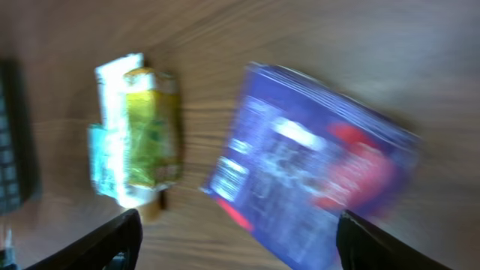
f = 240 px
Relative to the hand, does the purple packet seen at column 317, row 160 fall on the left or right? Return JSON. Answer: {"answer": "right"}
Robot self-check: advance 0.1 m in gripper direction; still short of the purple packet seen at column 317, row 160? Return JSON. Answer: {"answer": false}
